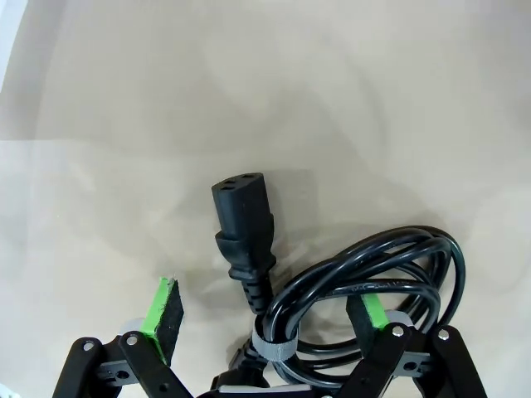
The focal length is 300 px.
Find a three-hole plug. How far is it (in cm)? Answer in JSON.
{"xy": [242, 219], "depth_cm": 11.1}
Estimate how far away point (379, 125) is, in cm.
11.9
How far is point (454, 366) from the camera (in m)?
0.072
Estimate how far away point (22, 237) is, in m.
0.144
